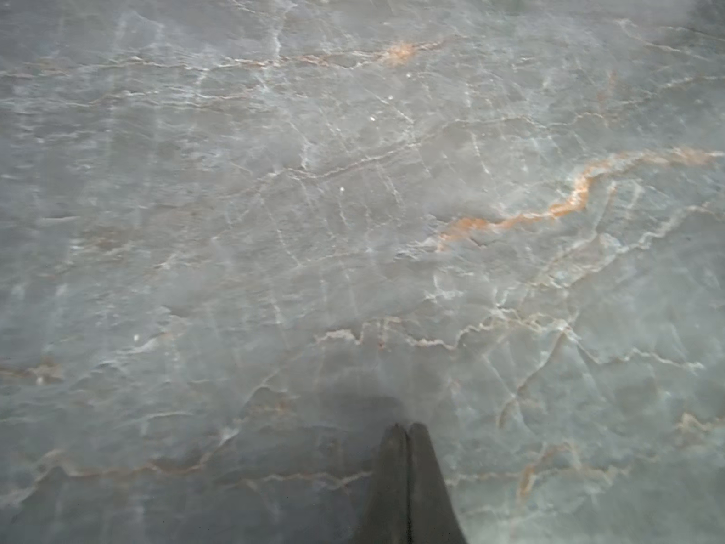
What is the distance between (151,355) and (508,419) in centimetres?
12.1

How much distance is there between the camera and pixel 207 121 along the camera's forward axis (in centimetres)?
14.1

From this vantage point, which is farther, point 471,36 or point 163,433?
point 471,36

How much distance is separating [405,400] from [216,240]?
8.8 cm

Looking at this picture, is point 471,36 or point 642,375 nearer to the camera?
point 642,375

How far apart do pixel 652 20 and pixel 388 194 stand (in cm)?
23.0

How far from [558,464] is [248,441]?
102mm

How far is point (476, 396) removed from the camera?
10.5cm

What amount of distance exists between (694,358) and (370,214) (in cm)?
14.3

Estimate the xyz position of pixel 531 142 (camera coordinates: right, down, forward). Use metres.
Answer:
(0.085, -0.060, 0.145)

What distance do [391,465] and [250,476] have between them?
1.86 inches

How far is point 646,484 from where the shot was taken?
0.317 feet

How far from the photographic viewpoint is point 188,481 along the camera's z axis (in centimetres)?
9.7

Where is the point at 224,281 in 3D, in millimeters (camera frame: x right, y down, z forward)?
(-48, 3, 117)

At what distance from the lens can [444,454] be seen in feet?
0.326

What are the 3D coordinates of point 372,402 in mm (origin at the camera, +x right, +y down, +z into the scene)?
(4, 41, 105)

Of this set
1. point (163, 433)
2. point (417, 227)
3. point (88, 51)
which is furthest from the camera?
point (88, 51)

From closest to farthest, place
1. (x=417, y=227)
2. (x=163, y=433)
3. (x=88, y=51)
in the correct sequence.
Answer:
(x=163, y=433), (x=417, y=227), (x=88, y=51)

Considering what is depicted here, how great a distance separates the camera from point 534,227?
0.422 feet

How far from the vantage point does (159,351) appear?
10.9cm

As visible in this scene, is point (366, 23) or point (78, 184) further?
point (366, 23)

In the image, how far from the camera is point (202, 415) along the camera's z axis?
10.3cm

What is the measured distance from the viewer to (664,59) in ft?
0.566
